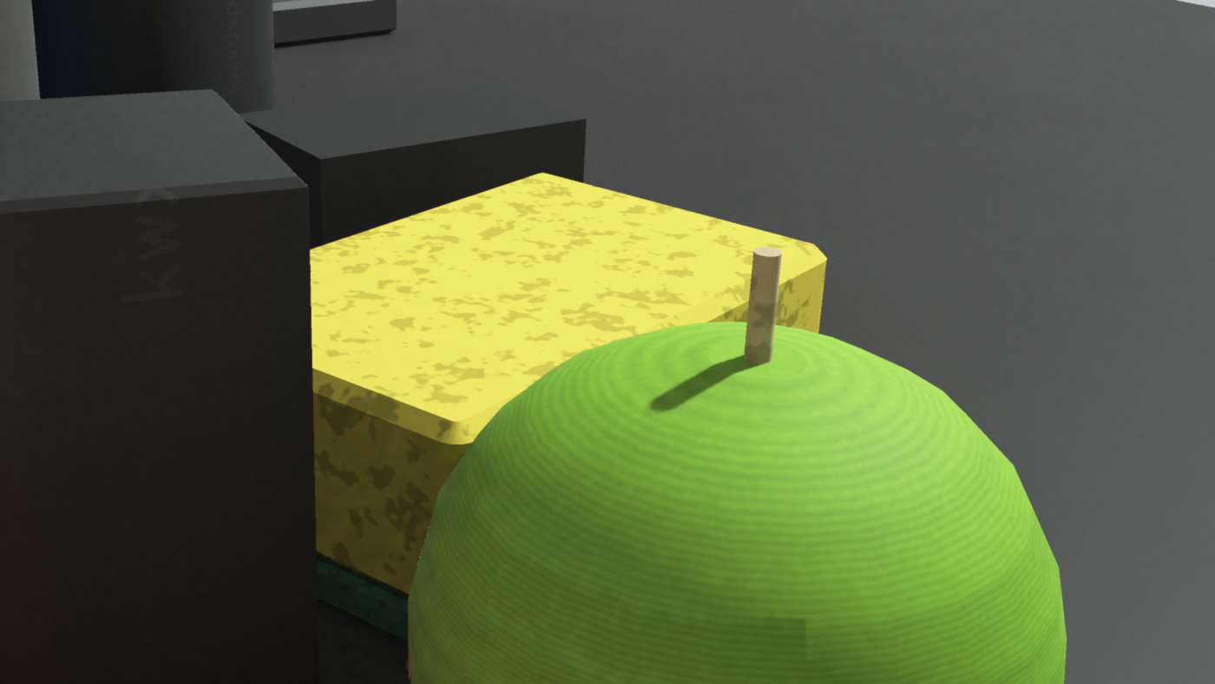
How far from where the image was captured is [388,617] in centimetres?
20.1

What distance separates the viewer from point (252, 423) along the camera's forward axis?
0.145m

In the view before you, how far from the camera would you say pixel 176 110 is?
0.156 meters

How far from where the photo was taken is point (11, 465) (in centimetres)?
13.6

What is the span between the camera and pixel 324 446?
19.9 centimetres

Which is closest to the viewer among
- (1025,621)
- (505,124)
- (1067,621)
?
(1025,621)

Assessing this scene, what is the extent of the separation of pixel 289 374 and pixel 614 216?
12.2 cm

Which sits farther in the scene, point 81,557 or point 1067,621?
point 1067,621

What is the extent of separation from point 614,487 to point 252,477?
3.6cm

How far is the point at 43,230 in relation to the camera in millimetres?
130

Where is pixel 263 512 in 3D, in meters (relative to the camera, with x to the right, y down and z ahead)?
(-0.032, 0.016, 0.148)

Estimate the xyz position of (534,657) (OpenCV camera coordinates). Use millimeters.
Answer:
(-6, 26, 130)

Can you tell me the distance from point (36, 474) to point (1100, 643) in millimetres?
137

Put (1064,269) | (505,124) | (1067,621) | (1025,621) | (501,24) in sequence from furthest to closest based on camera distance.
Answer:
(501,24)
(1064,269)
(505,124)
(1067,621)
(1025,621)

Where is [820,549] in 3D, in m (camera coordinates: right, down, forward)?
(0.017, 0.017, 0.127)

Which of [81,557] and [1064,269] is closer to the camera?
[81,557]

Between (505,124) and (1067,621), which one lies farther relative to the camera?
(505,124)

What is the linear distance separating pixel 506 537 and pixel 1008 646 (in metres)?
0.043

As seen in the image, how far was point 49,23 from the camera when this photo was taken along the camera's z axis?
0.345m

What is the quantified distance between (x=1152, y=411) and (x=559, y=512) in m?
0.176

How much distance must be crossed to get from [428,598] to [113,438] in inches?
1.21

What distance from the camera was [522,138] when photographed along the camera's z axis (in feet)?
1.010

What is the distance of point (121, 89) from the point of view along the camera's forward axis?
0.352 meters
